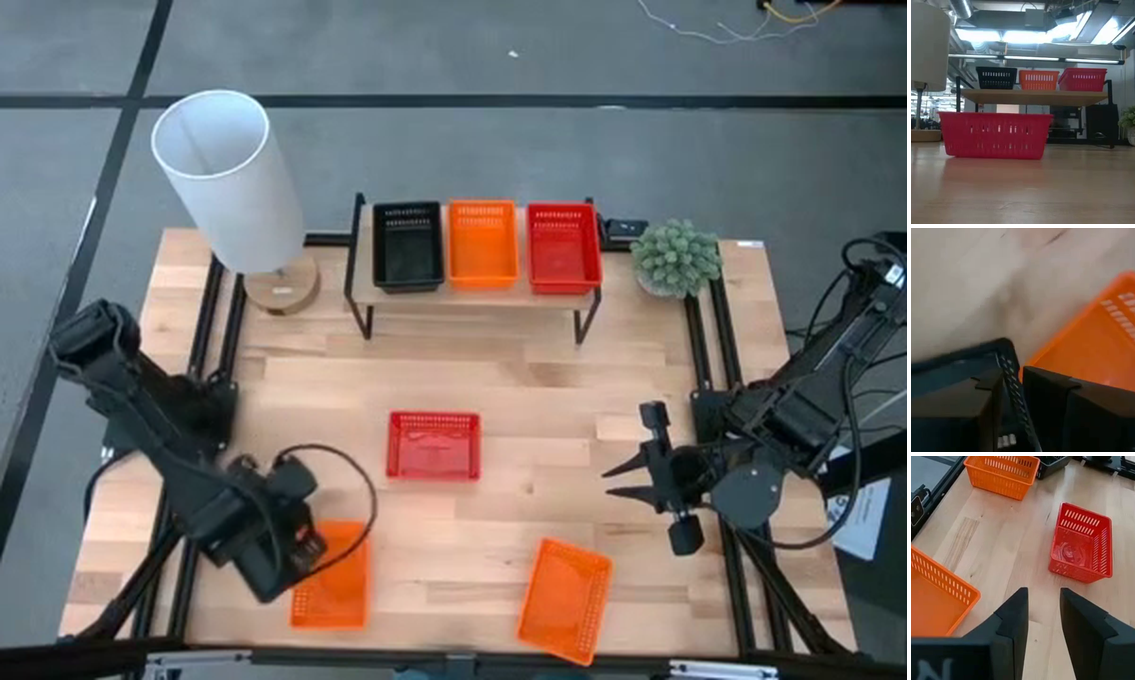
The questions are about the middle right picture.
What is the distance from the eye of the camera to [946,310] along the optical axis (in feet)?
0.577

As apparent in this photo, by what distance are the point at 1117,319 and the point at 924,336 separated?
0.178m

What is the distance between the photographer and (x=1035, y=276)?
18.3cm

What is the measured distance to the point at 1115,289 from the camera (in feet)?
0.619

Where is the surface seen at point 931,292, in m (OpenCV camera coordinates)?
(-0.082, -0.043, 0.172)

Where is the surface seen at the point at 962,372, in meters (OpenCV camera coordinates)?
(-0.056, 0.030, 0.180)

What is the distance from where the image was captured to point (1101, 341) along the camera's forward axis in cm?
19.8

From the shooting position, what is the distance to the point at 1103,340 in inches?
7.82

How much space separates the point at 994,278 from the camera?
17.9cm

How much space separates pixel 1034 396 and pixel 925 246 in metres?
0.162

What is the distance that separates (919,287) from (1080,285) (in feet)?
0.473

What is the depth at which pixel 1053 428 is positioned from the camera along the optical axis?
7.2 centimetres

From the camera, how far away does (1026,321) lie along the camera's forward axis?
18.6cm

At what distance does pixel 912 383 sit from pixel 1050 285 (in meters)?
0.156

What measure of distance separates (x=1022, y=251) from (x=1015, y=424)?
0.158m

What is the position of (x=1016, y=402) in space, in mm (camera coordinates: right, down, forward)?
(-7, 57, 187)

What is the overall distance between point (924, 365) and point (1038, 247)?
14.7 centimetres

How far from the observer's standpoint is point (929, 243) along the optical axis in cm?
16.7
